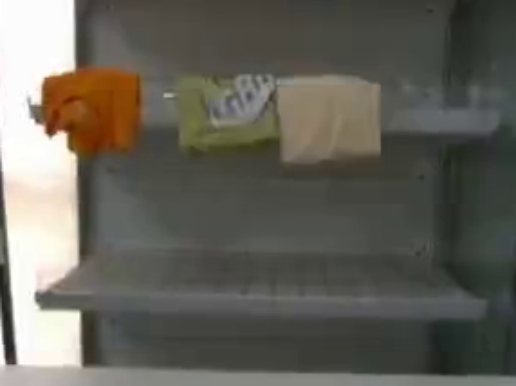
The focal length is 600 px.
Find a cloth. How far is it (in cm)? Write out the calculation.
Pixel: (91, 98)
Opposite edges: (42, 110), (139, 110)
Span in the image = 139 - 42 = 97 px
Real span ≈ 18.6 cm
Depth = focal length · real span / span in the image = 600 · 18.6 / 97 = 115.1 cm
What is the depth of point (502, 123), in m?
1.14
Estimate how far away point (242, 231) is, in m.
1.54
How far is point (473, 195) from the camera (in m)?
1.31
